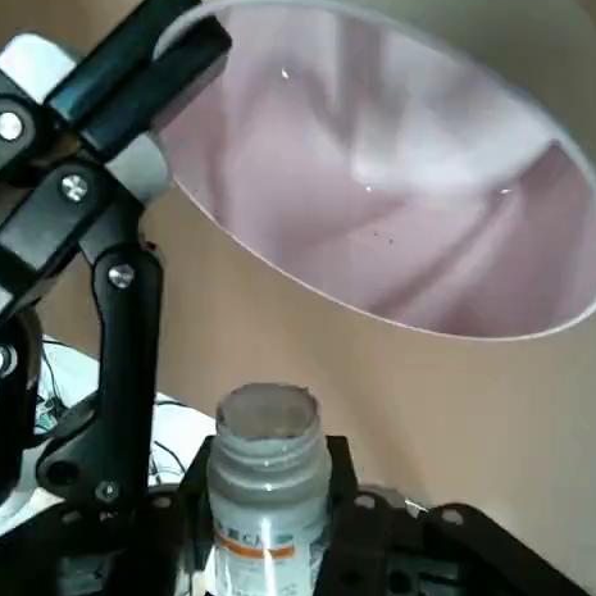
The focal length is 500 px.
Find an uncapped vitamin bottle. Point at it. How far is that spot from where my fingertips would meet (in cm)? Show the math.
Where the fingertips would meet: pixel (278, 460), depth ≈ 15.6 cm
Uncapped vitamin bottle: pixel (269, 529), depth ≈ 11.3 cm
Forward = object depth - fingertip depth = 11.3 - 15.6 = -4.3 cm
Right of the fingertips ≈ 0.0 cm
Down from the fingertips ≈ 0.2 cm
Distance = √(forward² + right² + down²) = √((-4.3)² + 0.0² + 0.2²) = 4.3 cm
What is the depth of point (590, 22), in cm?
26.8
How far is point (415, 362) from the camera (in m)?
0.460
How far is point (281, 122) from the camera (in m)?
0.223
